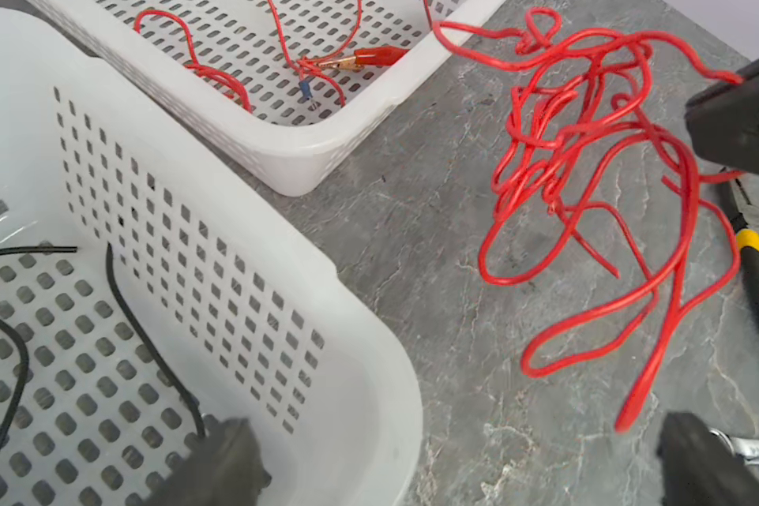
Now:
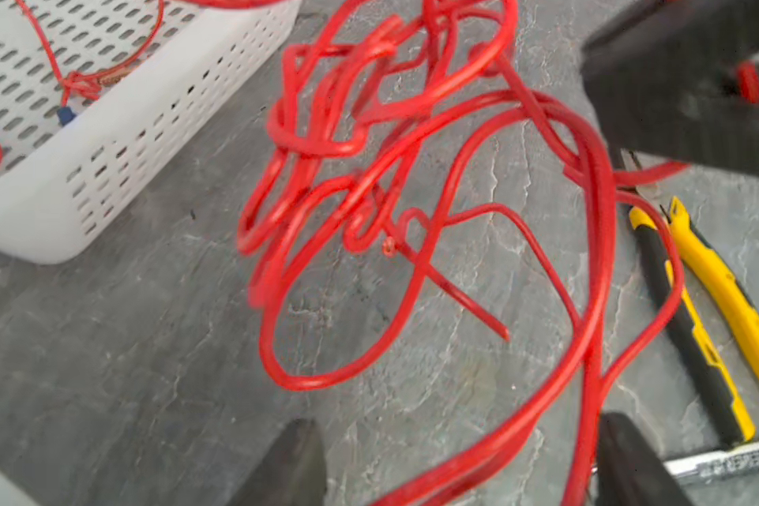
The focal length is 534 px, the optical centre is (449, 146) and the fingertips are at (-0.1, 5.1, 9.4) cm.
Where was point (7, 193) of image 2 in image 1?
[311, 139]
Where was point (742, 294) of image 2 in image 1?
out of view
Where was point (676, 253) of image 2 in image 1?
out of view
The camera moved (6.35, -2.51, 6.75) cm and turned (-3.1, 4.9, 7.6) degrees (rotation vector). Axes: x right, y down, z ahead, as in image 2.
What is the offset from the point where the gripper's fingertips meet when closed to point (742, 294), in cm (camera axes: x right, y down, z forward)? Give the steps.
Match in image 1: out of view, so can't triangulate
Depth by eye ≈ 30.0 cm
Right of the camera ≈ 16.5 cm
Down from the camera ≈ 7.8 cm
Offset = (right, down, depth) − fingertips = (16.5, 7.8, 30.0) − (-0.1, 5.1, 9.4) = (16.6, 2.7, 20.6) cm
Would the fingertips close on that exact spot? no
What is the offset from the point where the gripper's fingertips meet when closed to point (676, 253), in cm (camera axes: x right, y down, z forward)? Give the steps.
Match in image 1: out of view, so can't triangulate
Depth by eye ≈ 29.7 cm
Right of the camera ≈ 12.6 cm
Down from the camera ≈ 5.6 cm
Offset = (right, down, depth) − fingertips = (12.6, 5.6, 29.7) − (-0.1, 5.1, 9.4) = (12.7, 0.5, 20.3) cm
Would the fingertips close on that exact spot? no
